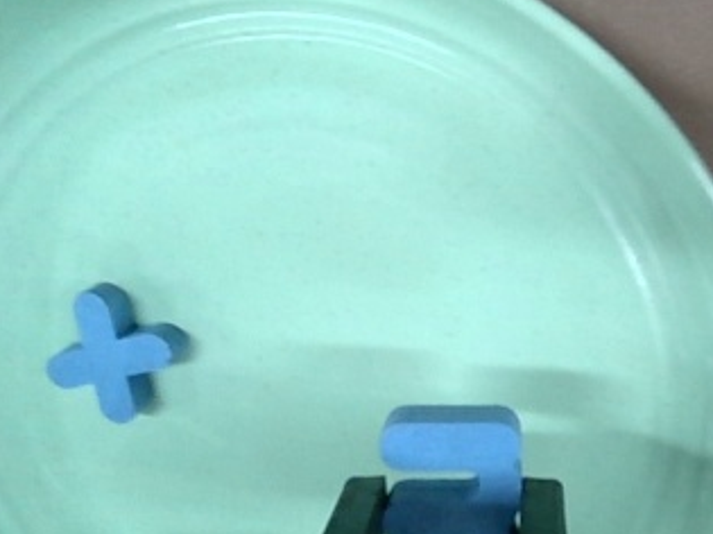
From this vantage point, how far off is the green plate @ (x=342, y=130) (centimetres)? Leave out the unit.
17.9
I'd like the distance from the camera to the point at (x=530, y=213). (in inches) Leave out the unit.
6.8
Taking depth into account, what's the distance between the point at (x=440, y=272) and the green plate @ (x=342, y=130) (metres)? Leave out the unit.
0.035
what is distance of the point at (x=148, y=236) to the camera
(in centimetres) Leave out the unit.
19.6
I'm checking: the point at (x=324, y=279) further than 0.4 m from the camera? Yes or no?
No
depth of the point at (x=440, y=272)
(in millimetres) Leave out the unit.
182
